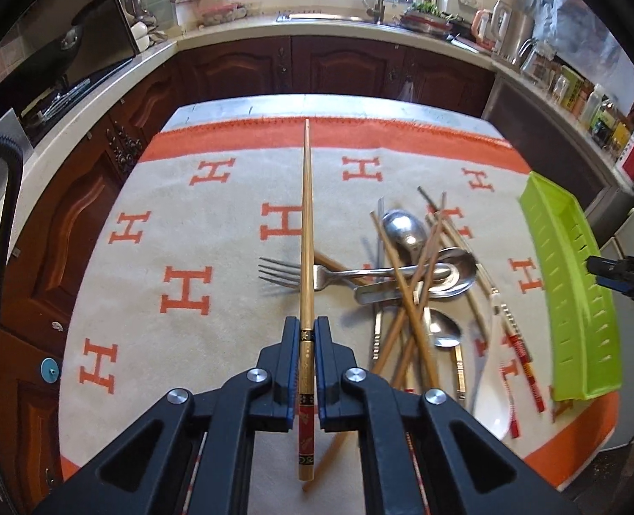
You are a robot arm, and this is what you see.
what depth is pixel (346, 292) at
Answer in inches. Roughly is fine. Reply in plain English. 8 inches, roughly.
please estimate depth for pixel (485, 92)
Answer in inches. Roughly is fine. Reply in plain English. 28 inches or so.
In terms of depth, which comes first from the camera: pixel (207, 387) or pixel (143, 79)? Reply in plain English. That would be pixel (207, 387).
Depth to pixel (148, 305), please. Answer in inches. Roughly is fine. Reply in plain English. Roughly 7 inches from the viewpoint.
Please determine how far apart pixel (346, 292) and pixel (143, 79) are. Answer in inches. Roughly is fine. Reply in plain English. 25 inches
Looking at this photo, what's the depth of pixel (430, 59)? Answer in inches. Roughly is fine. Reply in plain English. Close to 25 inches.
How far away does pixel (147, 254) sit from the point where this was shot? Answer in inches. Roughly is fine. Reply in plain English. Its depth is about 8 inches.
